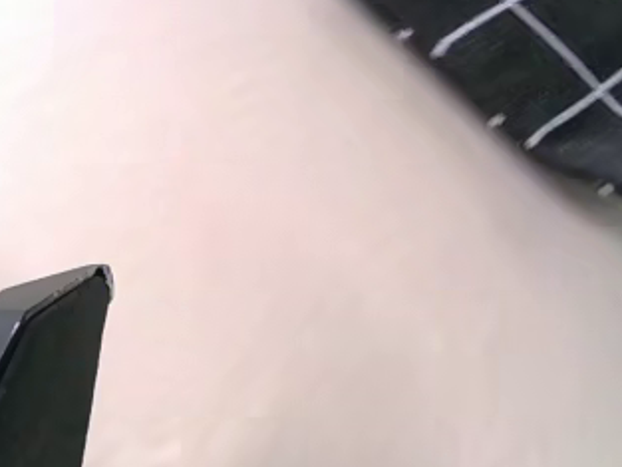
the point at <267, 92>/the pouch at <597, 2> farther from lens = pouch at <597, 2>
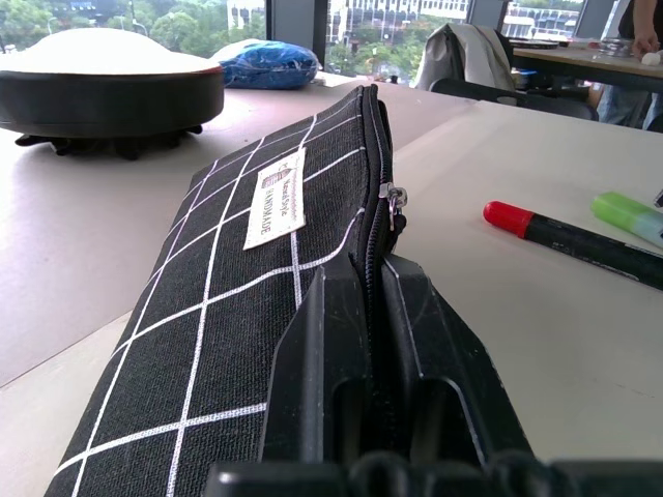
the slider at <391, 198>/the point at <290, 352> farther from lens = slider at <391, 198>
